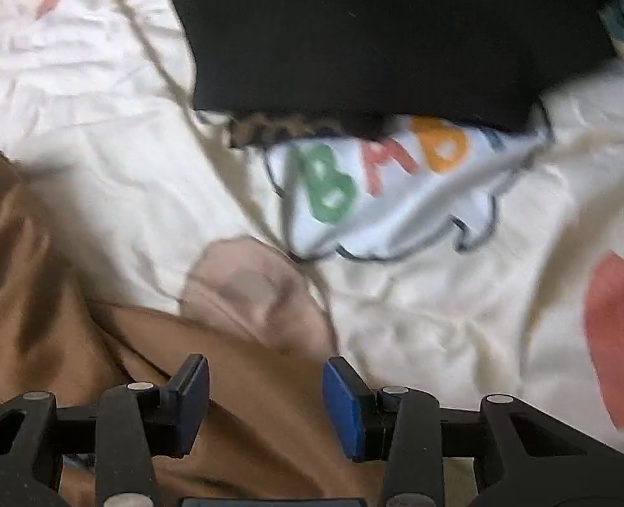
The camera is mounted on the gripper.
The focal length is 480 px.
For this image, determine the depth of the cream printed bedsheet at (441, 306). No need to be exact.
approx. 9 inches

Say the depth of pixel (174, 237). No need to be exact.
approx. 11 inches

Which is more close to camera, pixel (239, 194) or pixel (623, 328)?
pixel (623, 328)

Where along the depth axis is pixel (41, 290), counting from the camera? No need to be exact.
approx. 10 inches

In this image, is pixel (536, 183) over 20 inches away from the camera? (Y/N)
N

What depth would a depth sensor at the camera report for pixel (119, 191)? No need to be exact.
approx. 12 inches

